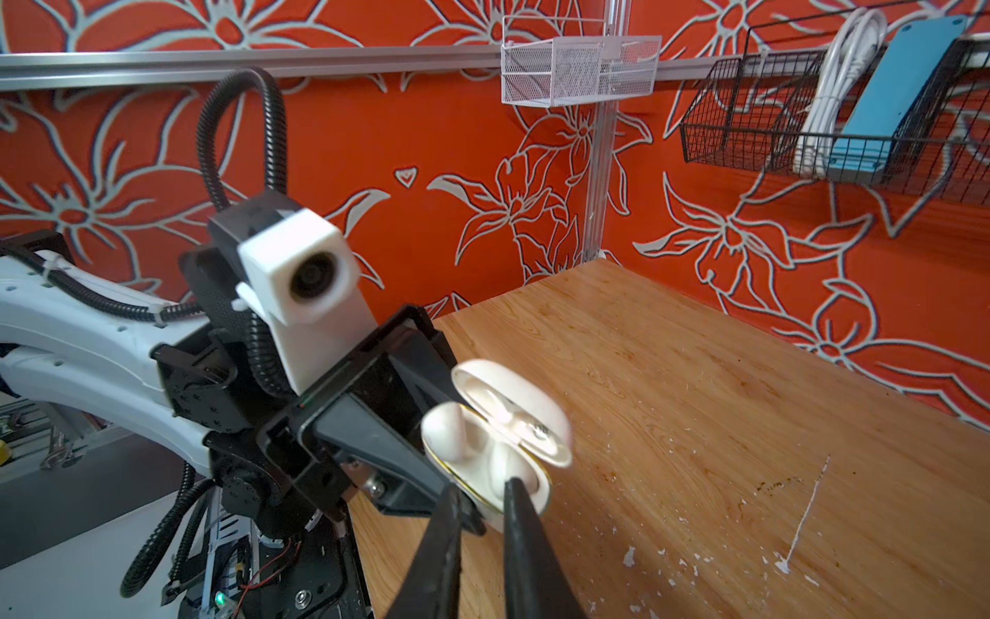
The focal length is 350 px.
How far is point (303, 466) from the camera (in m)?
0.17
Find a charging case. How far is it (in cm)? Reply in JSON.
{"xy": [513, 416], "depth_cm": 13.2}
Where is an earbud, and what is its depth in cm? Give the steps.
Location: (507, 465)
Endpoints: (490, 473), (531, 465)
Size in pixels = √((531 − 490)² + (473 − 465)²) = 42 px
True size ≈ 1.4 cm
Distance = focal length × true size ÷ size in pixels = 350 × 1.4 ÷ 42 = 11.7 cm
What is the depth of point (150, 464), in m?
0.45
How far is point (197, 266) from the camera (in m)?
0.20
